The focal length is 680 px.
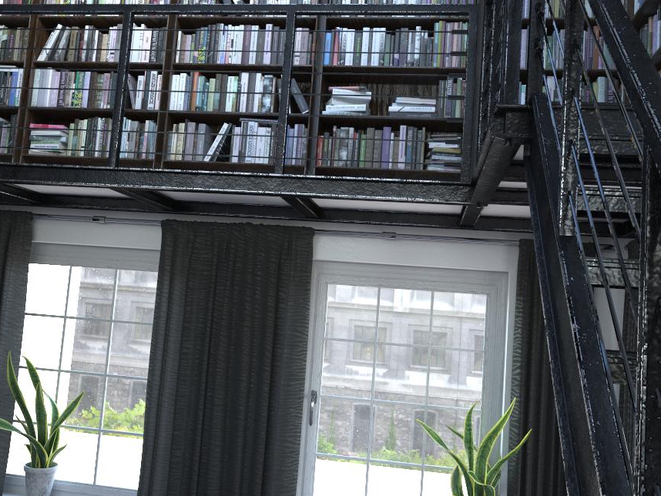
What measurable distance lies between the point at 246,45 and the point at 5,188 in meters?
1.63

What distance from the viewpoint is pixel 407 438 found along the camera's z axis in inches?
158

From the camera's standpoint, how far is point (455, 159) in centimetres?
375

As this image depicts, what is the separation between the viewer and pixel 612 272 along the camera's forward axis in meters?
1.35

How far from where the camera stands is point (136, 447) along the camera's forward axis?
4.25 meters

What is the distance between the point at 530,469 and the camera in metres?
3.66

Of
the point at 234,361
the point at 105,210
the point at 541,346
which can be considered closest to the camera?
the point at 541,346

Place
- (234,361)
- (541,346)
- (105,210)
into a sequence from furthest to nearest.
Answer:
(105,210)
(234,361)
(541,346)

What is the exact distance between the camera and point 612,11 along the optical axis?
1065 millimetres

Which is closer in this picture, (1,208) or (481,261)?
(481,261)

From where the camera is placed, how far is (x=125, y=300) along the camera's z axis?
4346mm

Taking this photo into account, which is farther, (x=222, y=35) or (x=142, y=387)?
(x=142, y=387)

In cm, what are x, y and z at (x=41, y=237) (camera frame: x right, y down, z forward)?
(-185, -7, 432)

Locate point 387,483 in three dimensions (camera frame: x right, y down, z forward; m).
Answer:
(0.33, 1.37, 4.02)

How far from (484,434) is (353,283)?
114cm

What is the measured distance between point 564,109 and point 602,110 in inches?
21.5

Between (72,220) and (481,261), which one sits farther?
(72,220)

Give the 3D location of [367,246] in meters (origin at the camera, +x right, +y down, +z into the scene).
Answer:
(0.22, -0.01, 4.02)

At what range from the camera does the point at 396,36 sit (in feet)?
12.6

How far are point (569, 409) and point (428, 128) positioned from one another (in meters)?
2.89

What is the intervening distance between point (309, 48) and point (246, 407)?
209cm

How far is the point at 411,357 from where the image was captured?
4.07 m

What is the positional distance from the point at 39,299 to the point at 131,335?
2.24 ft
